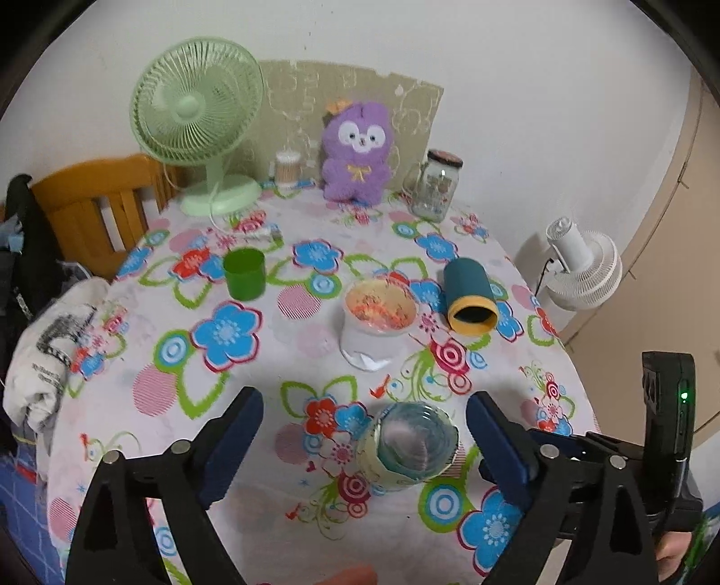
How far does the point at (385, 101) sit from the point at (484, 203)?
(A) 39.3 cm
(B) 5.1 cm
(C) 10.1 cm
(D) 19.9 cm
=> (A)
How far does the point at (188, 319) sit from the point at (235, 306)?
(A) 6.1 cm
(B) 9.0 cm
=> (A)
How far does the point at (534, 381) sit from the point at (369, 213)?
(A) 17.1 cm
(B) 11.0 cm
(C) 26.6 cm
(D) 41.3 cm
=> (D)
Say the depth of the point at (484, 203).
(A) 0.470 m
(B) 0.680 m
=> (B)
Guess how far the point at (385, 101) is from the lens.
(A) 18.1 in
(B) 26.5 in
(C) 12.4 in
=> (A)
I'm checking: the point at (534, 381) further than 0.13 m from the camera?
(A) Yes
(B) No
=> (A)
